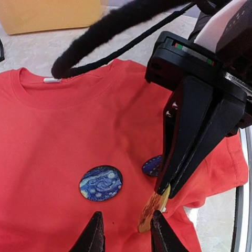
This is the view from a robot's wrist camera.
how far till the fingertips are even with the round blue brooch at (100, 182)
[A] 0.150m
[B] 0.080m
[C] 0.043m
[B]

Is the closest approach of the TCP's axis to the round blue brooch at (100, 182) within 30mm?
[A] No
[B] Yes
[A]

